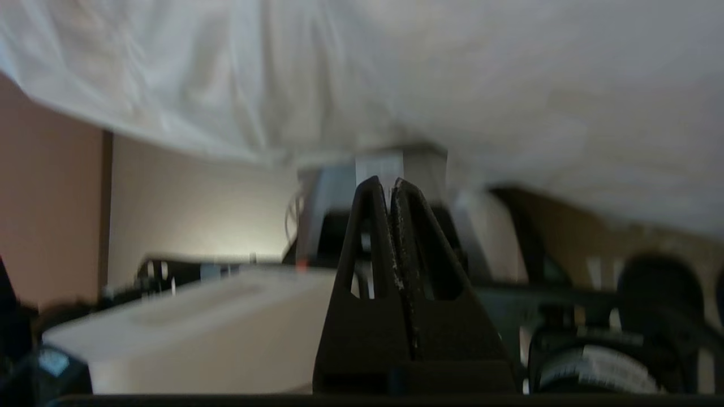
Question: Pixel (468,204) is how far from the camera? A rough figure will do. Tell me briefly.
Answer: Pixel (468,204) sits about 491 millimeters away.

Question: Pixel (674,265) further away than pixel (169,113)?
Answer: no

Question: is the camera less than 200 millimeters away from pixel (147,18)
Answer: no

Question: Which object lies further away from the lens, pixel (408,169) or pixel (572,191)? Tell me briefly.
Answer: Pixel (408,169) is the farther one.

Question: Let me know the depth of pixel (512,34). A rough figure will do. Tell me briefly.
Answer: That's 202 millimeters.

